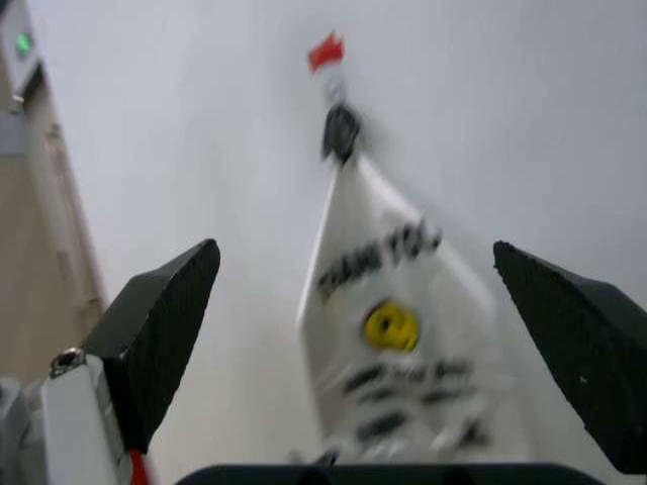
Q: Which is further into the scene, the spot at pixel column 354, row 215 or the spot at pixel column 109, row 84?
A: spot at pixel column 109, row 84
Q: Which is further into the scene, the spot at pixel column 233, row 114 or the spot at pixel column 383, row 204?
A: spot at pixel column 233, row 114
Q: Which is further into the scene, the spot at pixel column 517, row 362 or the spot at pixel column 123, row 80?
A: spot at pixel column 123, row 80
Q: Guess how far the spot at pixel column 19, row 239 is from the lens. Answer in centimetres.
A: 183.6
